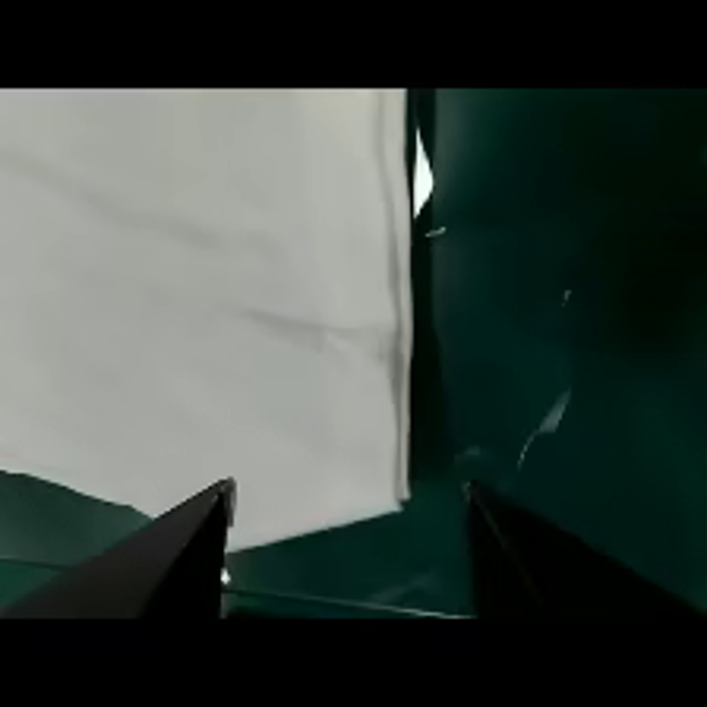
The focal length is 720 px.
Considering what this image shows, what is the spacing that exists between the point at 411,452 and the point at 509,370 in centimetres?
4.6

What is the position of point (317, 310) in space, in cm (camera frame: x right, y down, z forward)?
(0.3, -2.4, 21.0)

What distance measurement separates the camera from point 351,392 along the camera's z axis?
0.735 ft

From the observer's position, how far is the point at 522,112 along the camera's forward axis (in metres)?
0.16

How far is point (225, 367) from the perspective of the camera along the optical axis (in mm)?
237

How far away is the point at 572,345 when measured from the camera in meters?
0.19

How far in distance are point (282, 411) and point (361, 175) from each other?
8.7cm

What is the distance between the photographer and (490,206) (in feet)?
0.57

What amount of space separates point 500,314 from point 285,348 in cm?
6.6

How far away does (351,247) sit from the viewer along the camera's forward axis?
7.64 inches

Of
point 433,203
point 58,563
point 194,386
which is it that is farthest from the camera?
point 58,563

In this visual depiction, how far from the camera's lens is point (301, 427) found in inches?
9.48

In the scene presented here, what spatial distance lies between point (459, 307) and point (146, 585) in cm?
11.5

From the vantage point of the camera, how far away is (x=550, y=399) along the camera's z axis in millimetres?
201

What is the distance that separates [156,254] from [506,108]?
0.360 feet

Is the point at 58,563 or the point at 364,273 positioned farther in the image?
the point at 58,563

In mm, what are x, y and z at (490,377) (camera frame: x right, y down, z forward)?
(52, -4, 203)

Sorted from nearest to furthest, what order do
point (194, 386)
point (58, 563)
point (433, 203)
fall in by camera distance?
point (433, 203) < point (194, 386) < point (58, 563)

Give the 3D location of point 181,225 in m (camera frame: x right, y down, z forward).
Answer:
(-0.036, -0.049, 0.210)

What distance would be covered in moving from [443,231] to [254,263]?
0.06m

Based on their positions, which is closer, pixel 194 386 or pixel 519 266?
pixel 519 266

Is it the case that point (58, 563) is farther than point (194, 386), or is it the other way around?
point (58, 563)

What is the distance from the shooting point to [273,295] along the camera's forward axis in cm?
21.2
